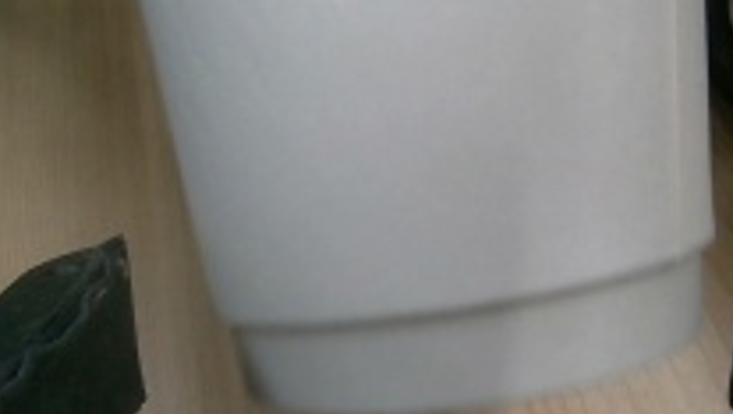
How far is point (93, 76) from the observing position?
301 mm

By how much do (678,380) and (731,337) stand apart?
0.063 feet

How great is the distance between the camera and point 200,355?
0.741ft

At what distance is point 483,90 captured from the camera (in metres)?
0.086

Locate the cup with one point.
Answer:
(423, 86)

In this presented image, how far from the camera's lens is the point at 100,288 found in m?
0.087

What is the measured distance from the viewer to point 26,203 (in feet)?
0.888

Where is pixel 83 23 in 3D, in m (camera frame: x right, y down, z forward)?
(-0.116, -0.075, 0.320)

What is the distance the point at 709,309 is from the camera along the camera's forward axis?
8.14 inches

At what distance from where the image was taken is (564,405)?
19.9 centimetres

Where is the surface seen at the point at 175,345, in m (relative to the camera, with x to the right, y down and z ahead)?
(-0.057, 0.041, 0.229)

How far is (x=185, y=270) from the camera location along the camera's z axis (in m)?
0.243

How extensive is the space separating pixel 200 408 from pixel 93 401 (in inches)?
5.52
